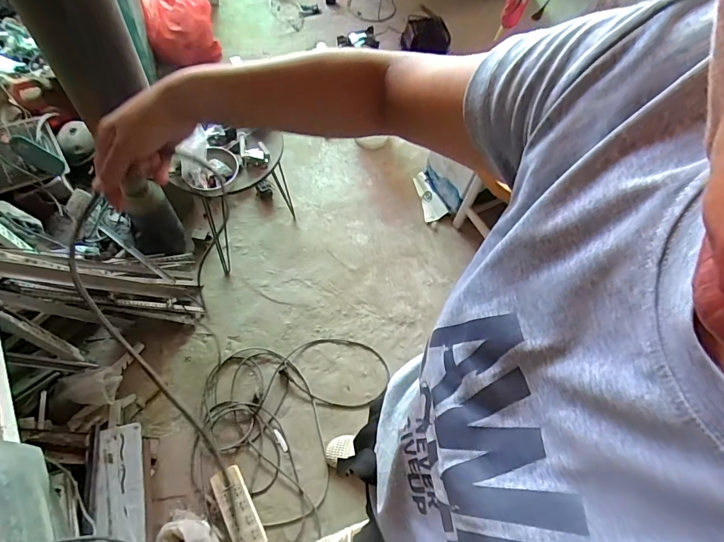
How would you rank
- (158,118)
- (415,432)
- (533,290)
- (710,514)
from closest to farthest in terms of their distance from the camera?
1. (710,514)
2. (533,290)
3. (415,432)
4. (158,118)

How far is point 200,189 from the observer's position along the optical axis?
108.1 centimetres

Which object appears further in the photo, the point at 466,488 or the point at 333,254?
the point at 333,254

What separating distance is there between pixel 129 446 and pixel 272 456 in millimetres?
413

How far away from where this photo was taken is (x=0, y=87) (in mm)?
1337

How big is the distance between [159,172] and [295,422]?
3.455 ft

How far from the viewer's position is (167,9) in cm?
166.8

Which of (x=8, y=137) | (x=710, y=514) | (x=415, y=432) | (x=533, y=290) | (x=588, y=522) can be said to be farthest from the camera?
(x=8, y=137)

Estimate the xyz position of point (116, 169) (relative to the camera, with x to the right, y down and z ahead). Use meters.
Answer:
(-0.248, -0.102, 0.403)

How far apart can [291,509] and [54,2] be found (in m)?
1.40

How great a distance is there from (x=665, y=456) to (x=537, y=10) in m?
1.71

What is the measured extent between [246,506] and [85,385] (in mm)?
584

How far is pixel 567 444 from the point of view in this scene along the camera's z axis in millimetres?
203

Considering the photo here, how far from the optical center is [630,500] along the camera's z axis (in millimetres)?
174

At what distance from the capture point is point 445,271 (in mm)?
1629

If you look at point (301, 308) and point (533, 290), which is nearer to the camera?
point (533, 290)

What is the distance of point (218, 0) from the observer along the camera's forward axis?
2022mm

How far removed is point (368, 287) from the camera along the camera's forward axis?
5.118 feet

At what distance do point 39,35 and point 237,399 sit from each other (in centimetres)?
110.8

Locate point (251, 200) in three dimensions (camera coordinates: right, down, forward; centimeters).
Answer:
(-44.7, -27.8, 164.0)

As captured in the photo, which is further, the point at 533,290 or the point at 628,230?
the point at 533,290

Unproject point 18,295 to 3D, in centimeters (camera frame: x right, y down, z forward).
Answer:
(-89.4, 6.4, 100.6)

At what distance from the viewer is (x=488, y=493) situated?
22.6 cm
